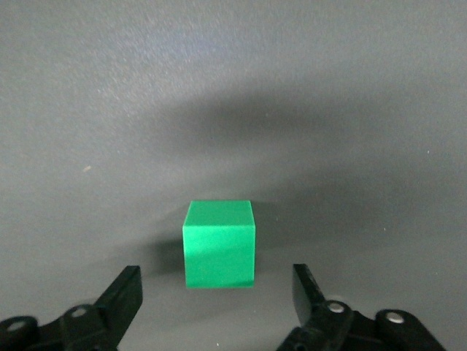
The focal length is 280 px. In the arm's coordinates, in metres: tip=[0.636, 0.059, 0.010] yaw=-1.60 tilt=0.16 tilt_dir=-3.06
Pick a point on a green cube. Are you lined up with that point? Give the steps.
Green cube: at (220, 244)
Spot straight below the gripper: (218, 272)
Offset right in the image ≈ 0.003 m
Offset up in the image ≈ 0.036 m
Image right, in the arm's axes = (cos(yaw), sin(yaw)) = (cos(-1.60), sin(-1.60)) = (-0.029, -1.000)
Image up, in the arm's axes = (-sin(yaw), cos(yaw)) = (1.000, -0.029)
Move = offset right · image right + offset up · image up = 0.003 · (-0.029, -1.000) + 0.036 · (1.000, -0.029) = (0.036, -0.004) m
Target = tip + move = (0.636, 0.059) + (0.036, -0.004) = (0.672, 0.055) m
Distance to move = √(0.036² + (-0.004)²) = 0.036 m
Lined up (within 0.02 m)? 0.036 ≥ 0.02, so no
